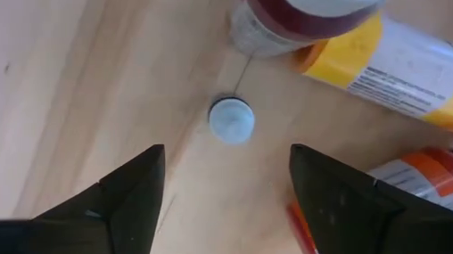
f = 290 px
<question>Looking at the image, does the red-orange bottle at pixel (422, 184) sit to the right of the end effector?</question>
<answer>Yes.</answer>
